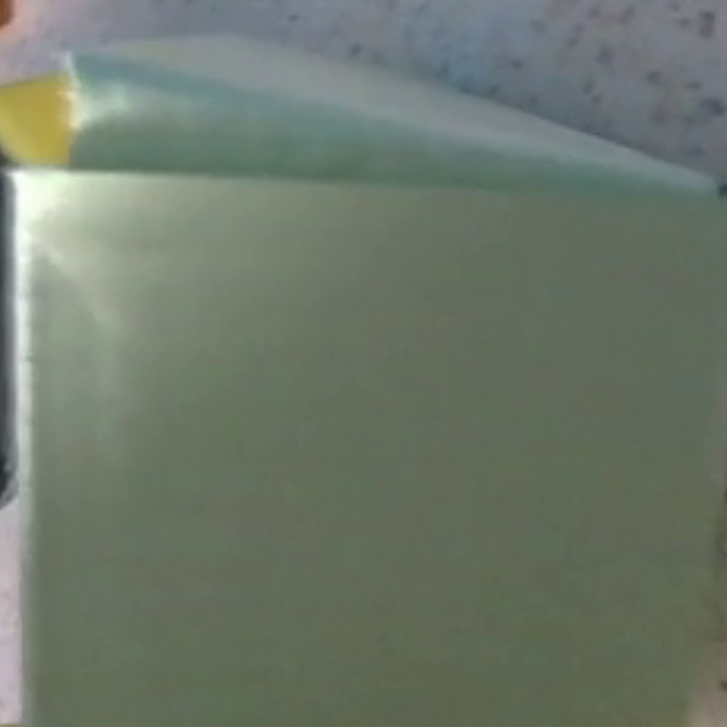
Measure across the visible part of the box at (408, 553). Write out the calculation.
Physical size ≈ 3.7 cm
Endpoints: (26, 553), (712, 553)
Size in the image = 712 - 26 = 686 px
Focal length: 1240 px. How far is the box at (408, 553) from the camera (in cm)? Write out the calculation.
Depth = focal length * physical size / size in the image = 1240 * 3.7 / 686 = 6.7 cm
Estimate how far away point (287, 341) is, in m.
0.064
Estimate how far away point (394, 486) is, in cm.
6.6
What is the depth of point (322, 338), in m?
0.064
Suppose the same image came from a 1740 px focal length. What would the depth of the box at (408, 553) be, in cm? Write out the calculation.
Depth = focal length * physical size / size in the image = 1740 * 3.7 / 686 = 9.4 cm
